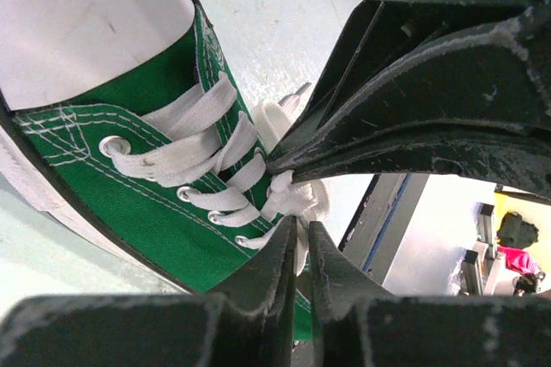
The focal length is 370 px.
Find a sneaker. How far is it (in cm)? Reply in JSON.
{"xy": [91, 90], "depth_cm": 11.4}
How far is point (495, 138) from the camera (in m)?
0.086
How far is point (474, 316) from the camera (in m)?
0.033
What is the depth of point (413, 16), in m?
0.106
